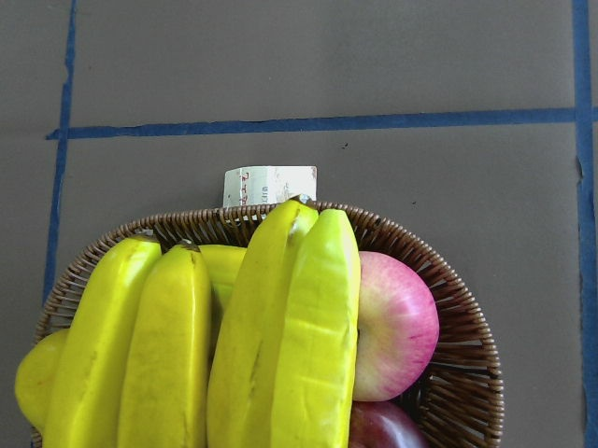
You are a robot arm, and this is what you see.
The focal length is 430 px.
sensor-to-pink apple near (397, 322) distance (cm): 21.9
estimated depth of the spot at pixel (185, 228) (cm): 29.5
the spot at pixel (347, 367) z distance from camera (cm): 19.2
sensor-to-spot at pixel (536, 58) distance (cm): 29.9
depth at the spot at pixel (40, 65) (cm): 38.4
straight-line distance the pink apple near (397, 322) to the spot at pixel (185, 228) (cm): 15.5
